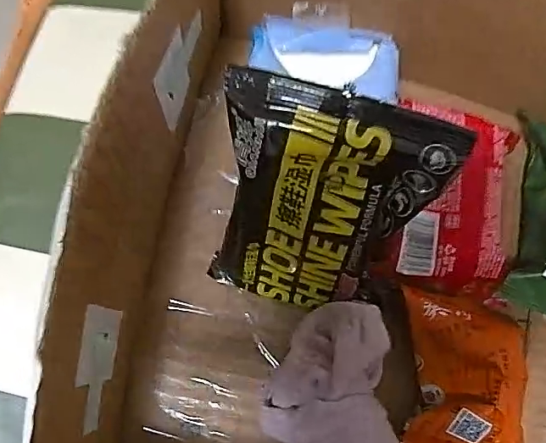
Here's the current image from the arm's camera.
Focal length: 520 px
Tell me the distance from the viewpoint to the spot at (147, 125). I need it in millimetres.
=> Its depth is about 202 mm.
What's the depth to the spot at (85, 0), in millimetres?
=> Somewhere near 297 mm.
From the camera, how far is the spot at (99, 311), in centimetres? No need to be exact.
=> Approximately 18 cm.
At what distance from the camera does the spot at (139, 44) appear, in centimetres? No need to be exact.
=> Looks like 17 cm.
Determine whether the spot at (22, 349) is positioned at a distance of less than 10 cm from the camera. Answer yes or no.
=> No
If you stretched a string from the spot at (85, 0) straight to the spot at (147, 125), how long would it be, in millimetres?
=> Around 158 mm, point to point.
